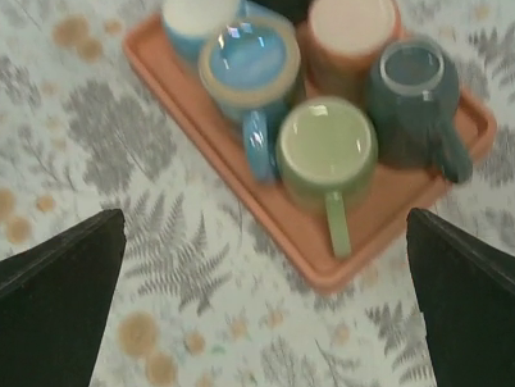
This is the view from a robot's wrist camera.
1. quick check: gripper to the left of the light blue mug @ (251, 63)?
No
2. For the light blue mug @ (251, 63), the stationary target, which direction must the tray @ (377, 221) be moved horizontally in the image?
left
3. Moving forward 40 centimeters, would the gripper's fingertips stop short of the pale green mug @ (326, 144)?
No
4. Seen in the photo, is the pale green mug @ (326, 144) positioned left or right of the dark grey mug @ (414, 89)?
left
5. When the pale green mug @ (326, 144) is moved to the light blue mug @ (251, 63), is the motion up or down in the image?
up
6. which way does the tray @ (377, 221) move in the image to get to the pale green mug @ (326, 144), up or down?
up
